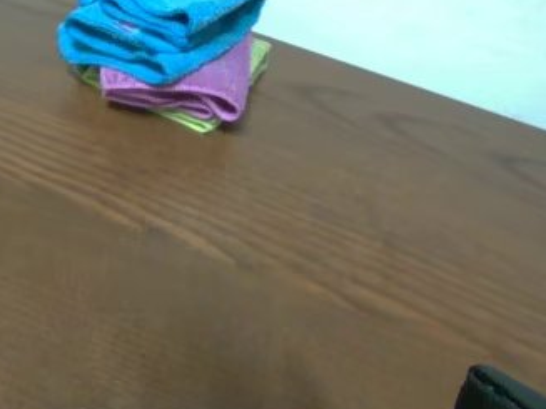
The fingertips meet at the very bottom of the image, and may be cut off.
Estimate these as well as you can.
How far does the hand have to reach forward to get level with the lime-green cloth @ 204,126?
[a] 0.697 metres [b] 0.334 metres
b
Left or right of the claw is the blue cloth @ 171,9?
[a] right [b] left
b
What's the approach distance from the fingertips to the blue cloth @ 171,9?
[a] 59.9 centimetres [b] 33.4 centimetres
b
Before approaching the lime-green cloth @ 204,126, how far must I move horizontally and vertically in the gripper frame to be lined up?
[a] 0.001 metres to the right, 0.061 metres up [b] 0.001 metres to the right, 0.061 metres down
b
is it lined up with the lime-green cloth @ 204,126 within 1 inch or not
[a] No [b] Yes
a
